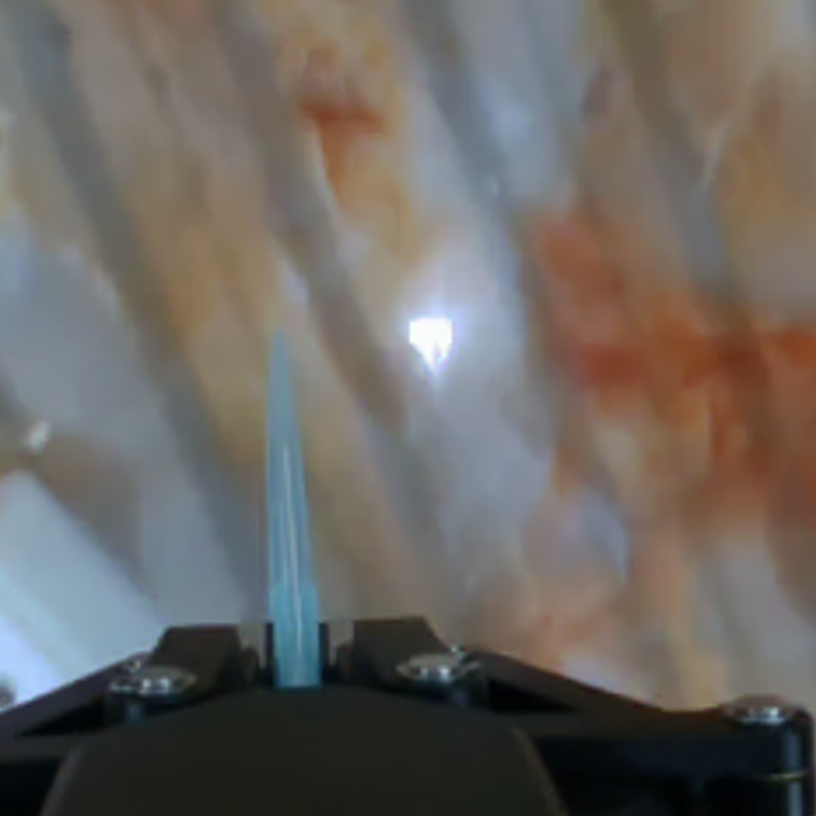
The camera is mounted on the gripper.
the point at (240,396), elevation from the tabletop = 0 cm
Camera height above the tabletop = 33 cm
